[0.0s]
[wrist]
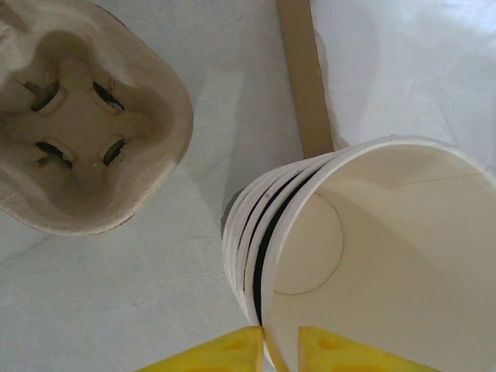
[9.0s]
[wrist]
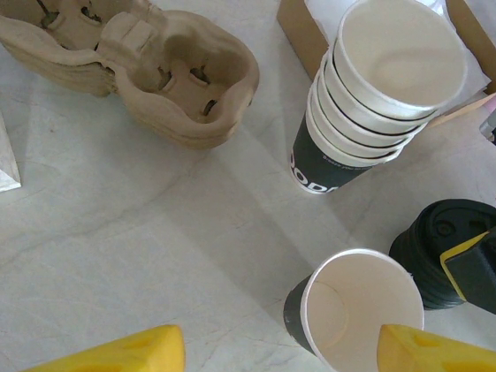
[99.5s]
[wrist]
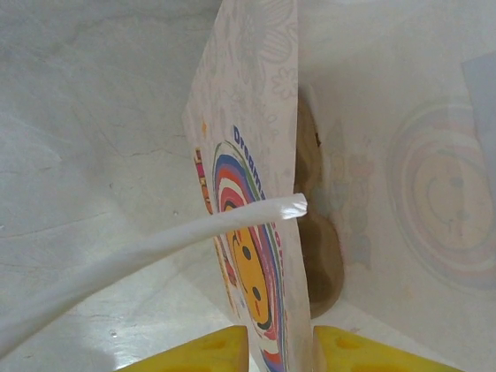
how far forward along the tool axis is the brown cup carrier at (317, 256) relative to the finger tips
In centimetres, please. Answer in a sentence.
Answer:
Looking down the gripper's axis, the fingertips are behind the brown cup carrier at (317, 256) by 22.4 cm.
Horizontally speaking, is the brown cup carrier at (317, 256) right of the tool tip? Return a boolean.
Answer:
true
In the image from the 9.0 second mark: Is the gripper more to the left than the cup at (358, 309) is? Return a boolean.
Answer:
true
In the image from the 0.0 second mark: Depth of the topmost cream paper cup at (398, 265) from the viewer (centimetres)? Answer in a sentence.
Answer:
Seen from the camera, the topmost cream paper cup at (398, 265) lies at a depth of 16.1 cm.
